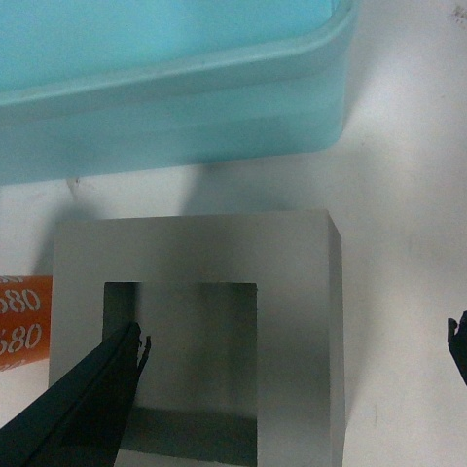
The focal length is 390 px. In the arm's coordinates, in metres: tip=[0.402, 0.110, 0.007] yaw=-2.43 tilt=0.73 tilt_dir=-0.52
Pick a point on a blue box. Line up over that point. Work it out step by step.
Blue box: at (57, 88)
Spot straight below the gripper: (285, 323)
Error right in the image ~ -0.065 m
Error up in the image ~ 0.068 m
Image right, in the arm's axes = (cos(yaw), sin(yaw)) = (cos(-2.43), sin(-2.43)) = (-0.757, -0.653)
Image up, in the arm's axes = (-sin(yaw), cos(yaw)) = (0.653, -0.757)
Move = error right * image right + error up * image up = -0.065 * (-0.757, -0.653) + 0.068 * (0.653, -0.757) = (0.094, -0.009) m
Target = tip + move = (0.402, 0.110) + (0.094, -0.009) = (0.496, 0.101) m
Length of the move = sqrt(0.094**2 + (-0.009)**2) = 0.094 m
Already lined up (within 0.02 m)? 0.094 >= 0.02, so no
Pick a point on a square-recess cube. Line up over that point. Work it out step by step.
Square-recess cube: at (271, 408)
Spot straight below the gripper: (285, 323)
Error right in the image ~ -0.004 m
Error up in the image ~ -0.023 m
Image right, in the arm's axes = (cos(yaw), sin(yaw)) = (cos(-2.43), sin(-2.43)) = (-0.757, -0.653)
Image up, in the arm's axes = (-sin(yaw), cos(yaw)) = (0.653, -0.757)
Move = error right * image right + error up * image up = -0.004 * (-0.757, -0.653) + (-0.023) * (0.653, -0.757) = (-0.012, 0.020) m
Target = tip + move = (0.402, 0.110) + (-0.012, 0.020) = (0.390, 0.130) m
Length of the move = sqrt((-0.012)**2 + 0.020**2) = 0.023 m
Already lined up (within 0.02 m)? 0.023 >= 0.02, so no
